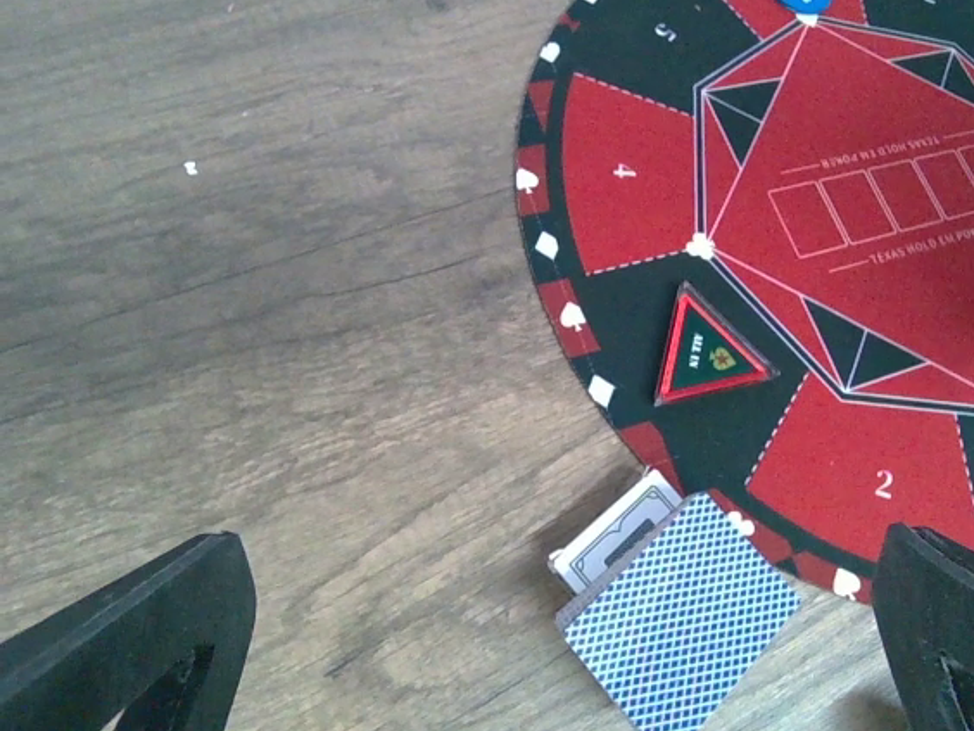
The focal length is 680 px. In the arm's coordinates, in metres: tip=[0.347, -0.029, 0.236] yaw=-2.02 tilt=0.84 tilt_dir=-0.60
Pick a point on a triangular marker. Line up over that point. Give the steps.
Triangular marker: pixel (708, 356)
Going straight down, the gripper lands at: (482, 592)
Offset right in the picture: about 0.113 m
Offset up in the picture: about 0.115 m
Picture right, in the arm's axes = (cos(yaw), sin(yaw)) = (cos(-2.02), sin(-2.02)) = (-0.434, -0.901)
Picture up, in the arm's axes = (-sin(yaw), cos(yaw)) = (0.901, -0.434)
Move = offset right * picture right + offset up * picture up = 0.113 * (-0.434, -0.901) + 0.115 * (0.901, -0.434) = (0.055, -0.152) m
Target = tip + move = (0.347, -0.029) + (0.055, -0.152) = (0.402, -0.181) m
Distance to move = sqrt(0.055^2 + (-0.152)^2) = 0.162 m
Lined up to begin with (within 0.02 m)? 0.162 >= 0.02, so no
